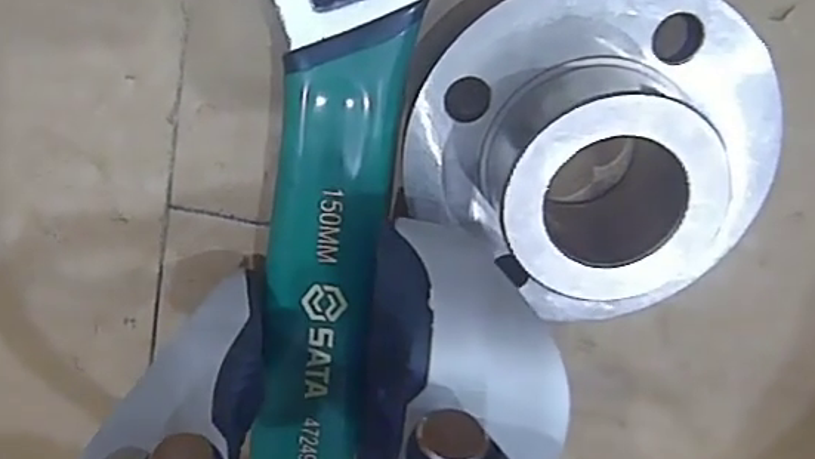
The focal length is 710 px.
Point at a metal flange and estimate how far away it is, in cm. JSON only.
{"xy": [605, 117], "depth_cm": 10.5}
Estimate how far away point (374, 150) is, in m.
0.12
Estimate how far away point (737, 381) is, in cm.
14.0
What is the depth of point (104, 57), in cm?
11.7
